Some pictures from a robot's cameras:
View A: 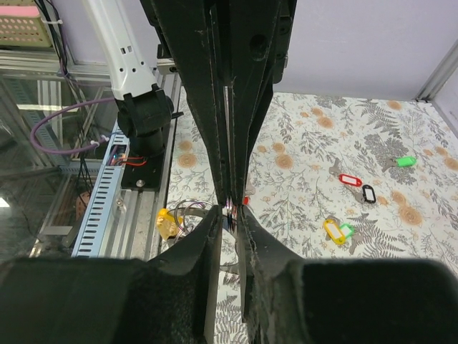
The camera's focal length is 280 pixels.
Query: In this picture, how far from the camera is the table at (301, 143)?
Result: 63.0 centimetres
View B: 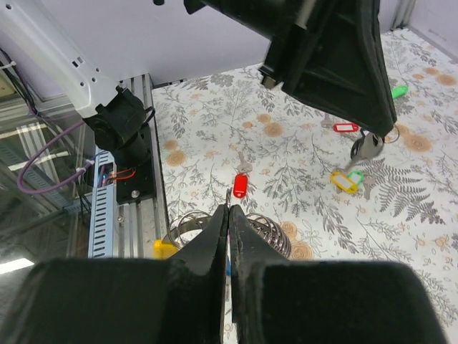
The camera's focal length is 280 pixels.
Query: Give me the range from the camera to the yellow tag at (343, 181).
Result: 46.9 centimetres
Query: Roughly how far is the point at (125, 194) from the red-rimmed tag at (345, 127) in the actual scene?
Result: 43.4 centimetres
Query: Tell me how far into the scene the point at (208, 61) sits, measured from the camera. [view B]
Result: 76.0 centimetres
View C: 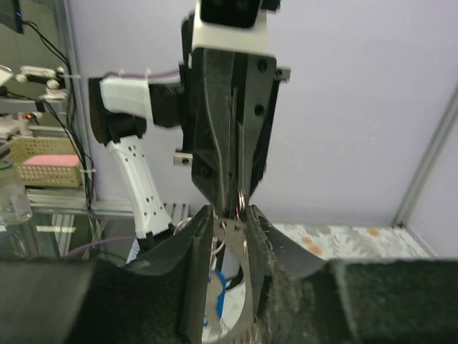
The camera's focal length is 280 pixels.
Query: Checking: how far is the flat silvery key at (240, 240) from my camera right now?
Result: 16.1 centimetres
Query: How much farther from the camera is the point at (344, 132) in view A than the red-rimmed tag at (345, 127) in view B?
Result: 12.4 centimetres
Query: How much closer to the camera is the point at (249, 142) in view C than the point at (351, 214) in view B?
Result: 25.3 centimetres
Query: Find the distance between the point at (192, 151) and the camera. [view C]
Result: 23.6 centimetres
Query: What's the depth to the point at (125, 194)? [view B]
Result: 49.7 centimetres
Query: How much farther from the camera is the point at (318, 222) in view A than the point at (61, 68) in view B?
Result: 13.1 centimetres
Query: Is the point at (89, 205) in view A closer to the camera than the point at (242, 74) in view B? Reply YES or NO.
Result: YES
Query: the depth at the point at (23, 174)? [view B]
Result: 55.1 centimetres
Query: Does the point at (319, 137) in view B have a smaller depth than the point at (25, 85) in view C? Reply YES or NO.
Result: YES
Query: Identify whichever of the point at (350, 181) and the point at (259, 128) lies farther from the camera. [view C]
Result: The point at (350, 181)
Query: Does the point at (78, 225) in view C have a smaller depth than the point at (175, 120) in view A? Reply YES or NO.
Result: NO
